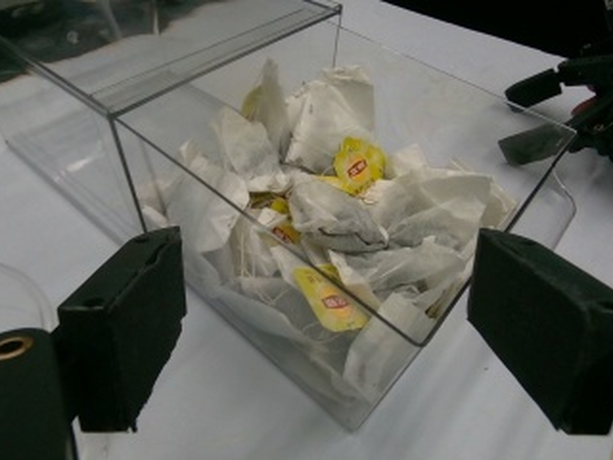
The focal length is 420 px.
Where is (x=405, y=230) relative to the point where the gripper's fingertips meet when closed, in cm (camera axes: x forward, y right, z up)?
(9.1, 4.3, 0.7)

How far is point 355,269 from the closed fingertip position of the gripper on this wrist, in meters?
0.07

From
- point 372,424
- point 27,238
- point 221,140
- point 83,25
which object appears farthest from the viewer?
point 83,25

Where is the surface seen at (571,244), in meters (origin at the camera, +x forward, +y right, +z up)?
(0.283, 0.176, -0.010)

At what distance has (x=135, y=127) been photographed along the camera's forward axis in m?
0.17

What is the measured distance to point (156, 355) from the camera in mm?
82

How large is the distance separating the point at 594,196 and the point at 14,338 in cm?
36.5

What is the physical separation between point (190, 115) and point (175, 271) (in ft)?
0.43

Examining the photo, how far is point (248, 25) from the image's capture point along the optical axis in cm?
28.7

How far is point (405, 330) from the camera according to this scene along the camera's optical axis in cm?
15.9

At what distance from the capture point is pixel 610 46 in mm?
331

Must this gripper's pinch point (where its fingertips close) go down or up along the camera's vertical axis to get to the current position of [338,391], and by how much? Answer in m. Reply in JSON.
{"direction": "down", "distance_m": 0.062}

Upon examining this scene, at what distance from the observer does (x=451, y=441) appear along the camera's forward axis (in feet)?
0.63

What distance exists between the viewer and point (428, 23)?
1.683 feet

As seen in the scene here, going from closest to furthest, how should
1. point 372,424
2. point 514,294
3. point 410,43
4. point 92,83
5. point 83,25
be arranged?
1. point 514,294
2. point 372,424
3. point 83,25
4. point 92,83
5. point 410,43

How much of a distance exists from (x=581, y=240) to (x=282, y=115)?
0.22m

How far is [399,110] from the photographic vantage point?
246 mm

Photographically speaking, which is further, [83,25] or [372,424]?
[83,25]

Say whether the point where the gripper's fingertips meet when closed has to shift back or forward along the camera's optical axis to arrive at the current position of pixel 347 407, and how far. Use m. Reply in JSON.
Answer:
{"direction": "forward", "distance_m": 0.068}

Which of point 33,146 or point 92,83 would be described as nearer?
point 33,146

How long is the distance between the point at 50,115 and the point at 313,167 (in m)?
0.14

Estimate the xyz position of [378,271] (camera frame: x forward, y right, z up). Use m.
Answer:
(0.170, 0.029, -0.017)

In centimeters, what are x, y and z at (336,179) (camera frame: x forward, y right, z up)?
(23.0, 1.6, 2.8)

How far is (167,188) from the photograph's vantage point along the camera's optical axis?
0.601 ft

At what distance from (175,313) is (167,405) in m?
0.12

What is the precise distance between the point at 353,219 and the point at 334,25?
128 mm

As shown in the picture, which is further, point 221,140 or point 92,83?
point 92,83
